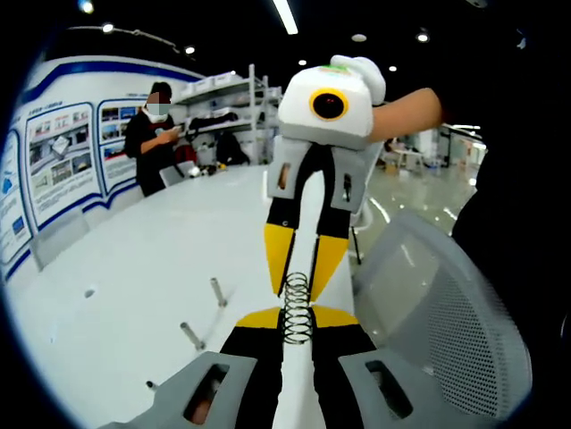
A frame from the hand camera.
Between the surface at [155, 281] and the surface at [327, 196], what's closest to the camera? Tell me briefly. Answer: The surface at [327, 196], by the look of it.
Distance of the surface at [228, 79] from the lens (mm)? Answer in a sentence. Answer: It's about 2004 millimeters away.
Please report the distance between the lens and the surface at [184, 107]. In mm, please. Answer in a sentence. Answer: That's 2498 millimeters.
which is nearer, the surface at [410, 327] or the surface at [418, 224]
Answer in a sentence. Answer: It looks like the surface at [410, 327] is nearer.
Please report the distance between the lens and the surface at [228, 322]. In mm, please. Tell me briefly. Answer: Depth: 257 millimeters.
